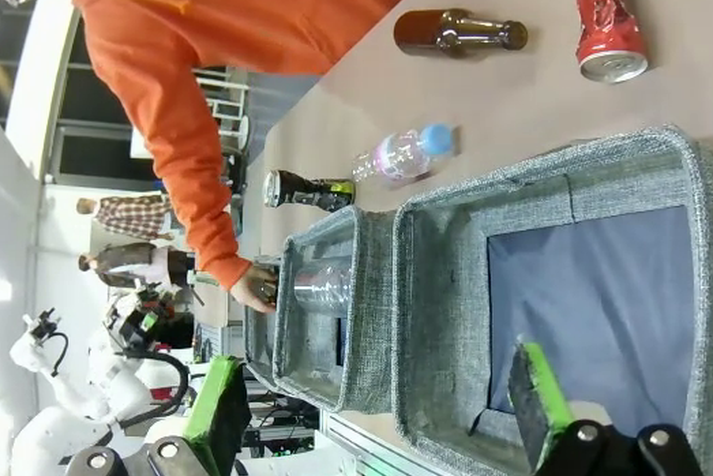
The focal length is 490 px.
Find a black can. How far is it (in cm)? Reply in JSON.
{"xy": [308, 190], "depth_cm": 71.7}
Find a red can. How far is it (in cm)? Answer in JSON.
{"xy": [599, 4], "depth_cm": 29.9}
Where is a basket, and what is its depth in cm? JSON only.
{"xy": [555, 172], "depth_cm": 30.8}
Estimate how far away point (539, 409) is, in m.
0.111
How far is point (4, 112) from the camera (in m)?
4.288
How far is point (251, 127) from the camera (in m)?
5.013
